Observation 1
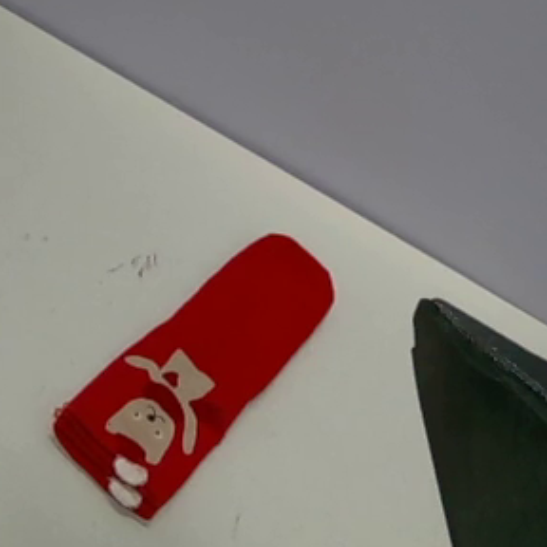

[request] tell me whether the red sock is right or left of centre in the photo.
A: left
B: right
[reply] A
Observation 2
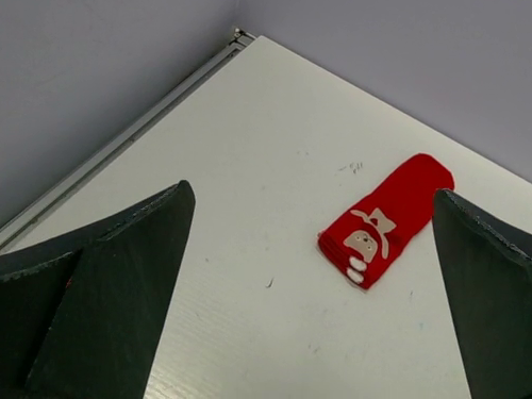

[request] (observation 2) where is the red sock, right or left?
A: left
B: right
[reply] B
